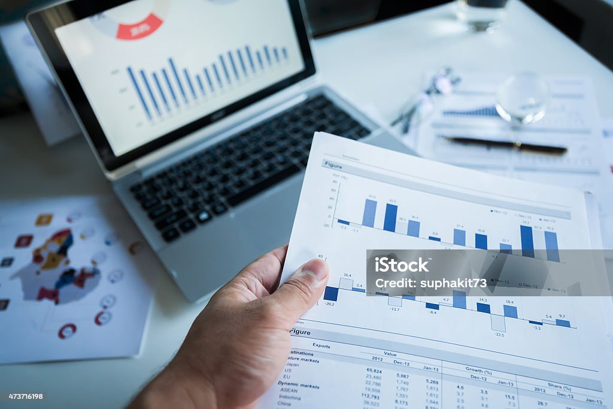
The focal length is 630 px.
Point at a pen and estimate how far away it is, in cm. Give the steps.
Position in the image: (509, 145)
Edges: (443, 136), (567, 151)
Apparent size = sqrt((567 - 443)**2 + (151 - 136)**2) = 125 px
True size ~ 12.9 cm
Depth = focal length * true size / apparent size = 630 * 12.9 / 125 = 65.0 cm
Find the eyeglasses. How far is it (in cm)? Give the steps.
Position in the image: (426, 99)
Edges: (401, 129), (453, 70)
Apparent size = sqrt((453 - 401)**2 + (129 - 70)**2) = 79 px
True size ~ 8.7 cm
Depth = focal length * true size / apparent size = 630 * 8.7 / 79 = 69.4 cm
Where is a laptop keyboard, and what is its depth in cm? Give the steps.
Position in the image: (238, 167)
Edges: (148, 214), (343, 111)
Apparent size = sqrt((343 - 148)**2 + (214 - 111)**2) = 221 px
True size ~ 22.4 cm
Depth = focal length * true size / apparent size = 630 * 22.4 / 221 = 63.9 cm
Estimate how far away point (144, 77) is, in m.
0.614
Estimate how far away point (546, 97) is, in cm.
68.1
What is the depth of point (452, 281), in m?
0.495
